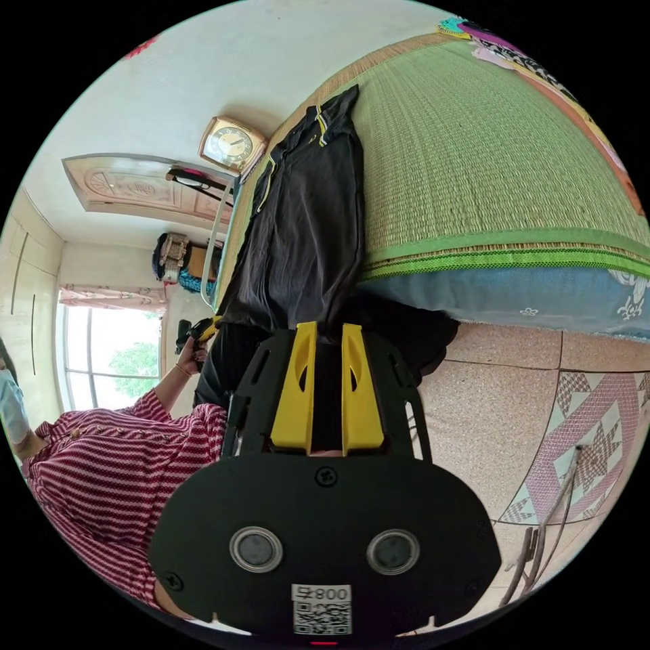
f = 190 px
Question: In terms of distance from the camera, does the spot at [196, 230] exceed the spot at [455, 372]? Format: JSON
Answer: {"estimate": true}

Question: Where along the depth axis is the spot at [184, 305], counting from the camera (inches)? Round it. Format: JSON
Answer: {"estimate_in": 129}

Question: Quick one: how much further out is the spot at [232, 222] than the spot at [444, 370] (inches)? Round it. Format: JSON
Answer: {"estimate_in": 17}

Question: Could you estimate how much farther the spot at [441, 428] is from the camera than the spot at [277, 285] (inches)? Round it. Format: JSON
Answer: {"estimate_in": 13}

Question: Report the point-to-point distance between the spot at [277, 285] and the spot at [184, 305]. Answer in inches. Round it. Format: JSON
Answer: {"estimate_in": 159}

Question: Say how far the spot at [441, 428] is from the spot at [196, 230]. Answer in inches. Round it. Format: JSON
Answer: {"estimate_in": 145}

Question: Between the spot at [444, 370] and the spot at [455, 372], what's the distance (inches)? Round it. Format: JSON
Answer: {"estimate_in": 2}

